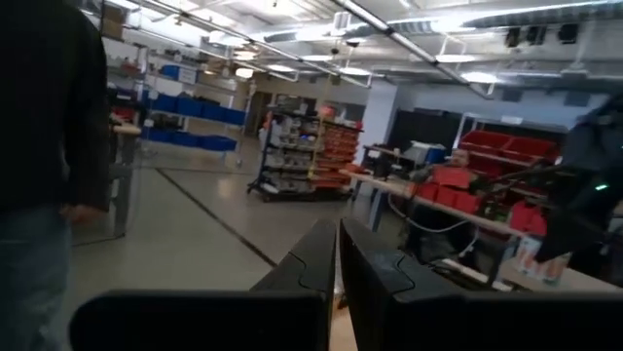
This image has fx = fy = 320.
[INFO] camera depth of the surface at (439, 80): 491 centimeters.
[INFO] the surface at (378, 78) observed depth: 516 centimeters.
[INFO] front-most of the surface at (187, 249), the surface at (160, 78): The surface at (187, 249).
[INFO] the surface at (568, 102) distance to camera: 401 centimeters.
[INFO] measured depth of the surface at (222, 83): 530 centimeters.
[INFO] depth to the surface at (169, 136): 495 centimeters.
